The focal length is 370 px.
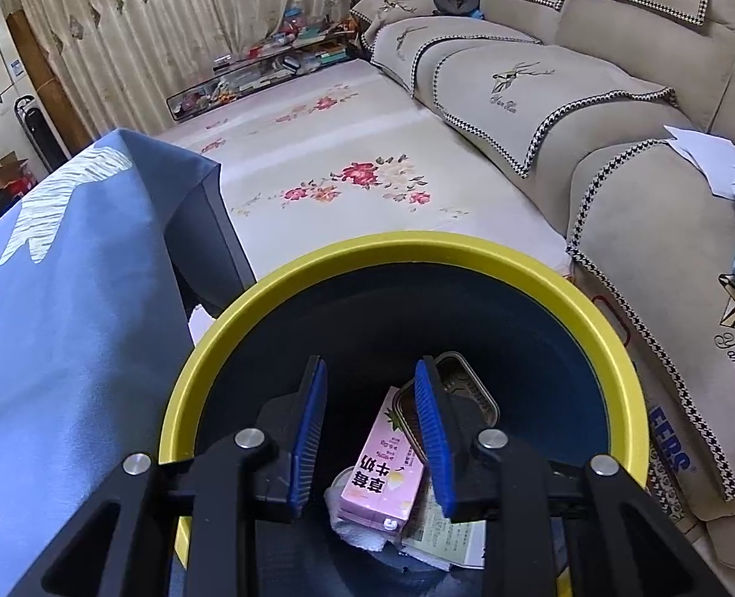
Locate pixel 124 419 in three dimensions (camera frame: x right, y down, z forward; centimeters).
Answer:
(-11.9, 6.2, 14.9)

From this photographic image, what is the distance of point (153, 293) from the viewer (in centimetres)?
23.3

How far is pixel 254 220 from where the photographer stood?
1.077m

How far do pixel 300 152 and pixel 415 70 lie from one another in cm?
53.5

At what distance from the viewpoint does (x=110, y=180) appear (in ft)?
0.927

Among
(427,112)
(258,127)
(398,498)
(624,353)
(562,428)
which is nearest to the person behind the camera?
(624,353)

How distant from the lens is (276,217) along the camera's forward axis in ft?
3.476

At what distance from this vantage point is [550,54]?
0.857 m

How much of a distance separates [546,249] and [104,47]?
9.438ft

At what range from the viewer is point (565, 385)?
0.593ft

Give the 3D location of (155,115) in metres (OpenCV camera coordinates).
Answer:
(-1.552, -1.306, 2.163)

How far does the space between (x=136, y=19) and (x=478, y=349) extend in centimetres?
287.5

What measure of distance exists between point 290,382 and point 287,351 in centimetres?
2.4

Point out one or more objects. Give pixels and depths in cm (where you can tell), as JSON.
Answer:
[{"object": "beige sofa", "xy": [586, 92], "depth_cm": 65.6}, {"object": "yellow-rimmed bin", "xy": [404, 244], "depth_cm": 21.5}, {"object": "tin", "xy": [464, 390]}, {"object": "pink carton", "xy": [382, 481], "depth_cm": 23.1}, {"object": "flowered mat", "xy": [349, 165], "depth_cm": 115.7}]

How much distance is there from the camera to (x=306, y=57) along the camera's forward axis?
194.9 cm

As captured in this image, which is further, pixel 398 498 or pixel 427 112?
pixel 427 112

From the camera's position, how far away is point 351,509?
8.77 inches

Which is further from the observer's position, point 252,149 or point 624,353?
point 252,149
